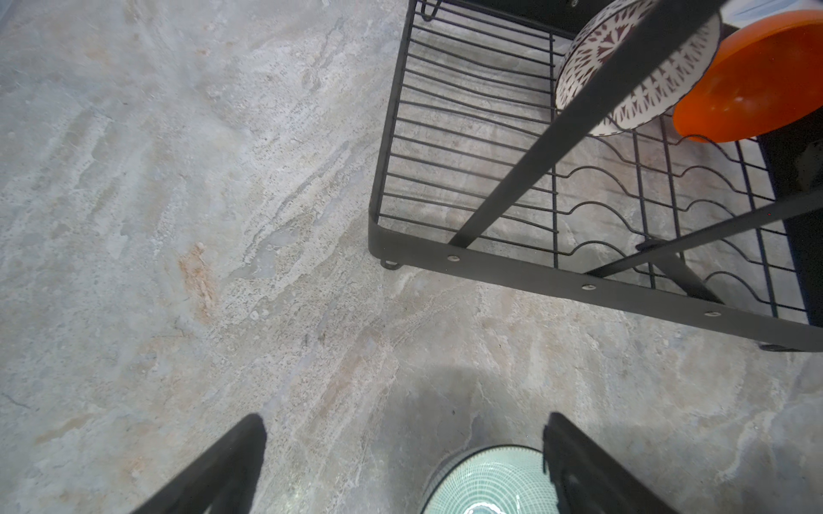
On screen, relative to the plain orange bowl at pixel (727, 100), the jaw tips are lower.
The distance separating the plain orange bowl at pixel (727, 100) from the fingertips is 42.3 cm.
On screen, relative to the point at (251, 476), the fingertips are higher.
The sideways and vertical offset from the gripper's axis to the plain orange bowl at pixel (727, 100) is 32.3 cm to the right and 9.4 cm up.
